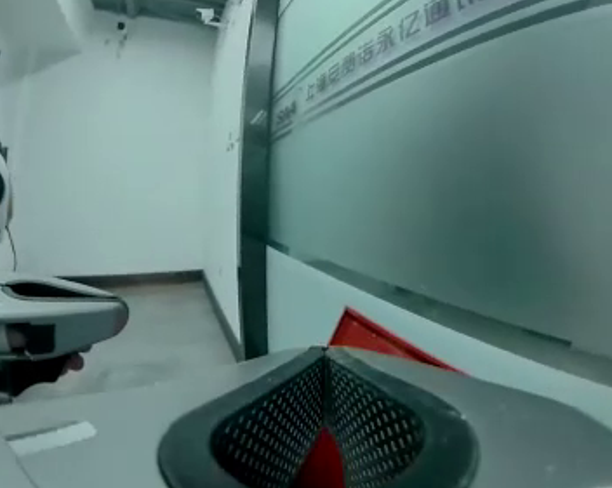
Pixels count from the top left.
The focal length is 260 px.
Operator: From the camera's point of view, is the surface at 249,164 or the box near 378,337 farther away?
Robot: I'd go with the surface at 249,164.
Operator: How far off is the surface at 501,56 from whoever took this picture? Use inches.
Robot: The depth is 10.3 inches.
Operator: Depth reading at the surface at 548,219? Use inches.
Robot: It's roughly 9.9 inches from the lens.
